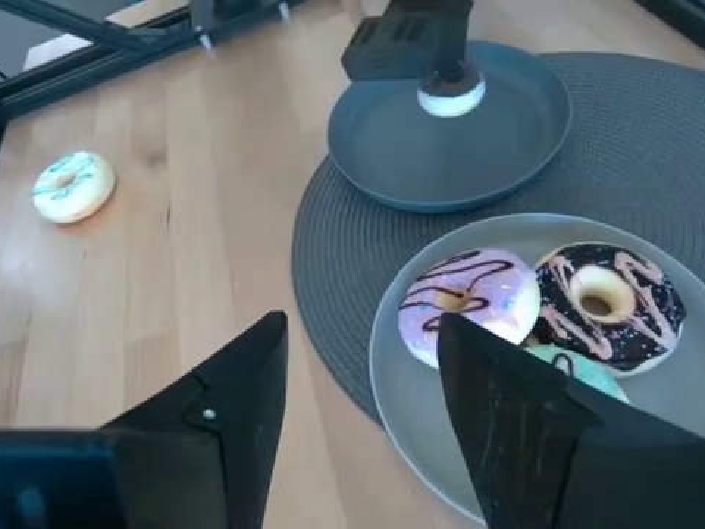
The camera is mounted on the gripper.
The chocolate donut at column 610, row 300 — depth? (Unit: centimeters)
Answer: Roughly 28.2 centimeters from the viewpoint.
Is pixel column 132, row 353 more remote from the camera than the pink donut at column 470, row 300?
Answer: yes
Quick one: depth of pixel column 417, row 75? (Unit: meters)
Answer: That's 0.293 meters.
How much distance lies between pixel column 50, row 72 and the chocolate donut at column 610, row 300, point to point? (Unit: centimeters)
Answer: roughly 71.6 centimeters
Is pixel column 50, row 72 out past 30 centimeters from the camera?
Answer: yes
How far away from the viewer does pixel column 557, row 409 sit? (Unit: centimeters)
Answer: Looks like 6.8 centimeters.
